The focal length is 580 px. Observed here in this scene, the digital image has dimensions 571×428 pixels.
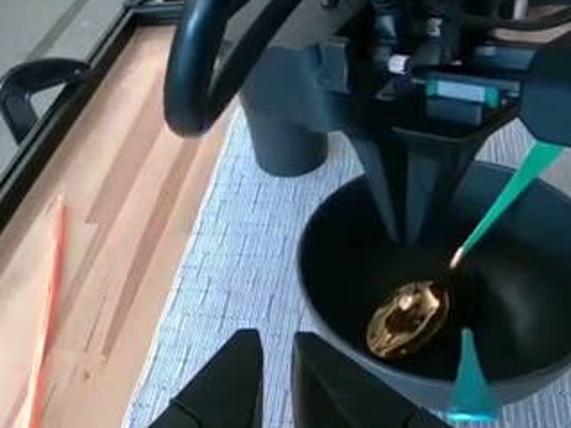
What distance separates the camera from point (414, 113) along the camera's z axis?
0.24m

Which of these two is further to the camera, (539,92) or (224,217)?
(224,217)

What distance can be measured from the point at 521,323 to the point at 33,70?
1.739ft

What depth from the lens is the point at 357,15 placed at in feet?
0.69

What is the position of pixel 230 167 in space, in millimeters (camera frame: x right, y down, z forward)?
(-50, -40, 512)

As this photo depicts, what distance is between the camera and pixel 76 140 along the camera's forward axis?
57.9cm

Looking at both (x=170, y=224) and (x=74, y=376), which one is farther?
(x=170, y=224)

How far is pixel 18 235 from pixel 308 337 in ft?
1.47

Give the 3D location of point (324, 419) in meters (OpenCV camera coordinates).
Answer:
(0.005, 0.029, 0.081)

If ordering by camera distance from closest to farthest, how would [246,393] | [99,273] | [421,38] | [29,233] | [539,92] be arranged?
[246,393] < [539,92] < [421,38] < [99,273] < [29,233]

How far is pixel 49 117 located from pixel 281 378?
0.40 metres

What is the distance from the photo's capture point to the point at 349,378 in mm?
83

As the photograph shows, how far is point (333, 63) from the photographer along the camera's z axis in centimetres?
19.9

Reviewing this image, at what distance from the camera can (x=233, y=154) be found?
1.723 ft

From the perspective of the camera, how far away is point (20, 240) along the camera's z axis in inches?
18.79

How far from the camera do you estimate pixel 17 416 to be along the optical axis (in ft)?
1.16

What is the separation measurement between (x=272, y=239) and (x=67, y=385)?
18.1 cm

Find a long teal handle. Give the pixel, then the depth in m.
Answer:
[516,190], 0.339 m
